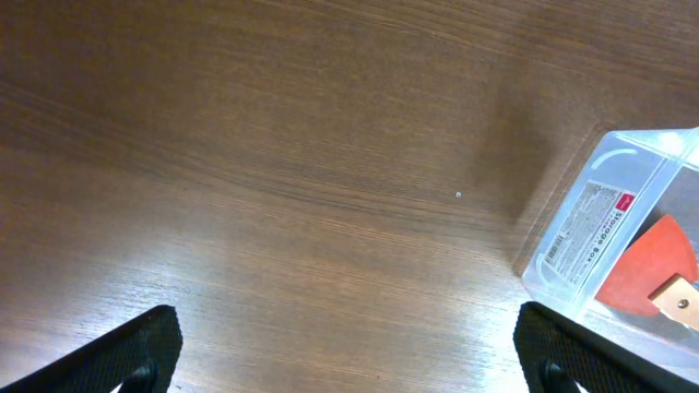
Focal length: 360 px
Is the point at (448, 252) nearer than 810 mm to the camera or not? Yes
Please report the distance between the lens and the scraper seen at (647, 262). 323 mm
the point at (437, 85) further than 500 mm from cam No
How far does the point at (545, 213) lie from the point of view of this shot? 333 mm
How far back from the lens is the point at (38, 67)? 313 mm
Check: the point at (529, 86) nearer than 600 mm to camera? Yes
Can you tell if the point at (176, 202) is more than 150 mm away from the camera? Yes
